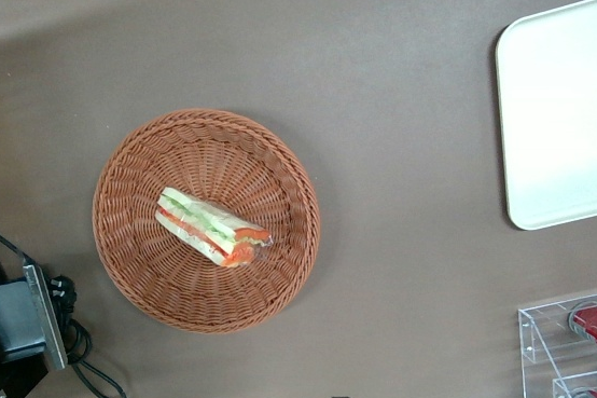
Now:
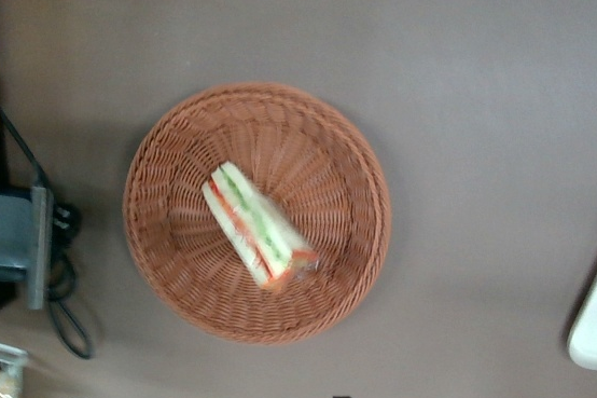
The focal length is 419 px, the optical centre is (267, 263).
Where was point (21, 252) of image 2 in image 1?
[36, 329]
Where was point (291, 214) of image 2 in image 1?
[233, 207]
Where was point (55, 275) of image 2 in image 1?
[71, 340]
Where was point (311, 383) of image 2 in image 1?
[318, 346]
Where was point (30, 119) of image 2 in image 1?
[6, 220]
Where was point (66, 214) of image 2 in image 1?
[59, 283]
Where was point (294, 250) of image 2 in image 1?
[237, 228]
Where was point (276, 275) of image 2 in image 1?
[230, 252]
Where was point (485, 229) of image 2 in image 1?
[394, 154]
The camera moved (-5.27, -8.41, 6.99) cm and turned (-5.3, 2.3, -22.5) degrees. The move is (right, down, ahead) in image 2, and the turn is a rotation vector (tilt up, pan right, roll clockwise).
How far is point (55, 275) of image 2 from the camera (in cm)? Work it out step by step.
Same point in image 1: (71, 340)
Lens distortion: small
With the camera's turn undone = (71, 340) rotated by (5.3, -2.3, 22.5) degrees = (44, 218)
Shift in y = 218 − 275 = -57 px
Pixels from centre = 218 − 263 = -45 px
Depth = (focal length × move down − pixels from centre × move ahead) / shift = (419 × (-8.41) − (-45) × 6.99) / (-57) = (-3523.79 − (-314.55)) / (-57) = -3209.24 / (-57) = 56.3 cm
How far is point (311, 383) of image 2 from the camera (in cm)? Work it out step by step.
Same point in image 1: (318, 346)
Lens distortion: small
With the camera's turn undone = (318, 346) rotated by (5.3, -2.3, 22.5) degrees = (273, 317)
Shift in y = 317 − 383 = -66 px
Pixels from centre = 317 − 263 = 54 px
Depth = (focal length × move down − pixels from centre × move ahead) / shift = (419 × (-8.41) − 54 × 6.99) / (-66) = (-3523.79 − 377.46) / (-66) = -3901.25 / (-66) = 59.1 cm
